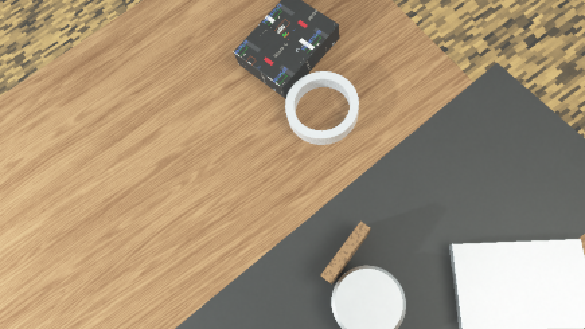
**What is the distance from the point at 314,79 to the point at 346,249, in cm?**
24

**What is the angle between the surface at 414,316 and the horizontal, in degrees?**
0

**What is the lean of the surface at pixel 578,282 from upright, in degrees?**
90

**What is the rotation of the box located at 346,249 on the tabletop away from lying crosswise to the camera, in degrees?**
52

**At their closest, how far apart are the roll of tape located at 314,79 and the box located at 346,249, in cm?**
12

